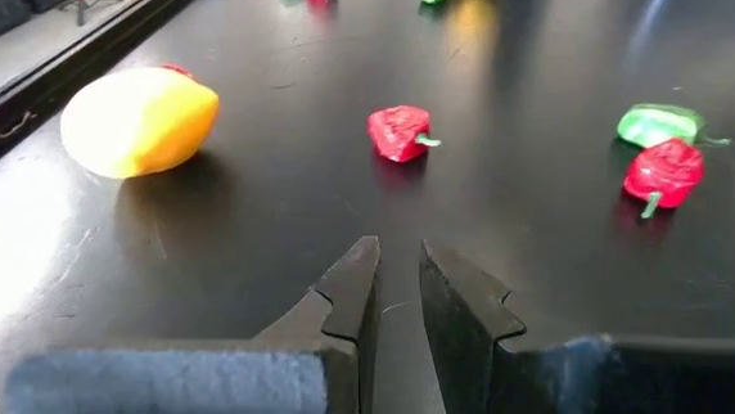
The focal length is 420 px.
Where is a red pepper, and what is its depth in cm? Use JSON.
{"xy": [666, 171], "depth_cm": 19.5}
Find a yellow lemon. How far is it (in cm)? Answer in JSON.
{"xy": [138, 118], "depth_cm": 21.4}
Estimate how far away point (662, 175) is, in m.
0.20
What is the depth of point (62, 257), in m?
0.21
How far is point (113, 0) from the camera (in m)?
2.75
